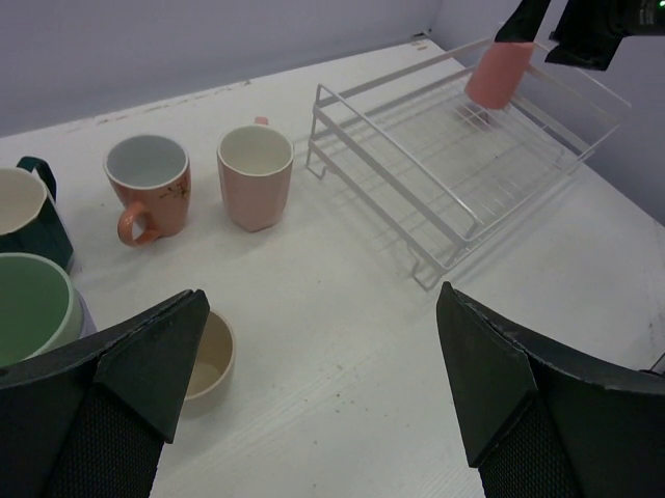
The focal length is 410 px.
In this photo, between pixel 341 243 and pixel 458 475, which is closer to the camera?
pixel 458 475

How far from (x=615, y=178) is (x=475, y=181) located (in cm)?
30.8

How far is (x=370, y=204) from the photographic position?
20.55 inches

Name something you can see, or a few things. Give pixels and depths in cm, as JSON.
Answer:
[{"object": "small cream tumbler", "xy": [208, 358], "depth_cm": 39.3}]

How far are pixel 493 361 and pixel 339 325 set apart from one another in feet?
1.19

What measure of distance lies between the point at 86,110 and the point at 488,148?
0.64 meters

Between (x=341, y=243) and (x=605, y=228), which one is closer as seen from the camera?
(x=341, y=243)

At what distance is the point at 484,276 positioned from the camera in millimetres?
537

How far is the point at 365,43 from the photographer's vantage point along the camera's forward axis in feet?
2.76

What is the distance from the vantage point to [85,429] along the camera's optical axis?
83mm

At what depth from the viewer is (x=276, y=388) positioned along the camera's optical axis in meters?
0.41

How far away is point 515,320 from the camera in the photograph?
50.7 centimetres

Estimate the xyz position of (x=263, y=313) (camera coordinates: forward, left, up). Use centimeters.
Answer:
(45.0, 8.4, -6.8)

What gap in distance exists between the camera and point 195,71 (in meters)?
0.66

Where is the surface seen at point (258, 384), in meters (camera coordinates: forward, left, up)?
(0.406, 0.081, -0.133)

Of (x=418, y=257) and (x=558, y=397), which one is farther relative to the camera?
(x=418, y=257)

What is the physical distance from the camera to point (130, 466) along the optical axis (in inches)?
3.92

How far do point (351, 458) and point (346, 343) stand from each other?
0.377 feet
